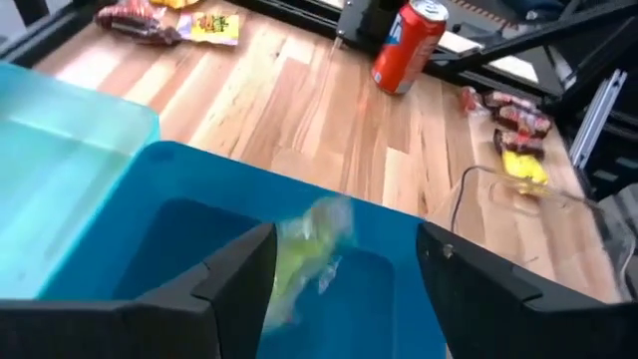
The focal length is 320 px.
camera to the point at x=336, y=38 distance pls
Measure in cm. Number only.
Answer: 52.4
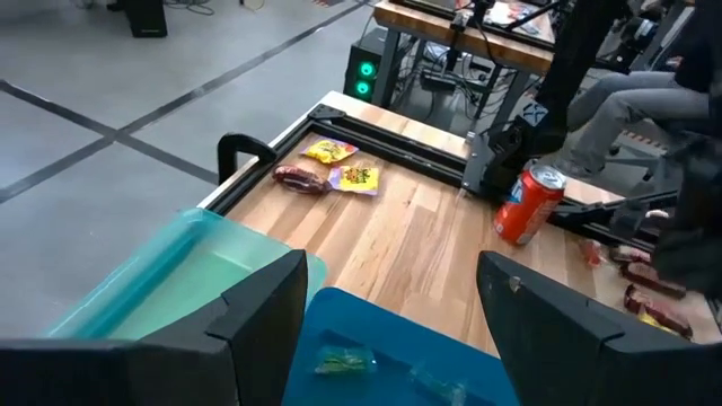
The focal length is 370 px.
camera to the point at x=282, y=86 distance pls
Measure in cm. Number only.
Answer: 265.5
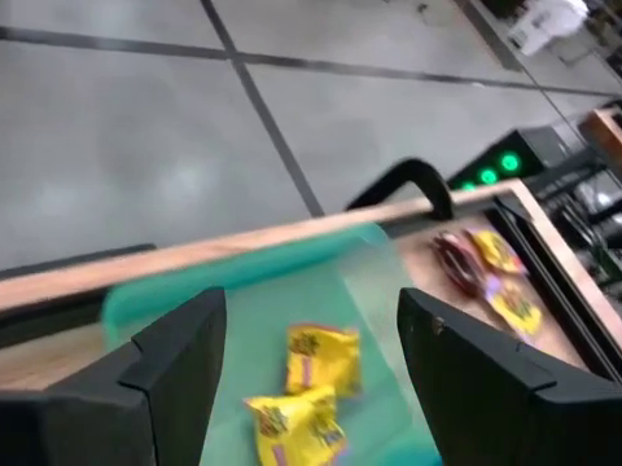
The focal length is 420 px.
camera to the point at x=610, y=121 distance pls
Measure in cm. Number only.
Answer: 144.2
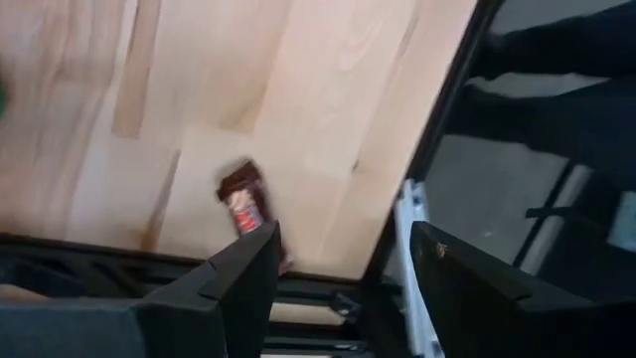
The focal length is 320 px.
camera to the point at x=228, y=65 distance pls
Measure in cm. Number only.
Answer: 21.5
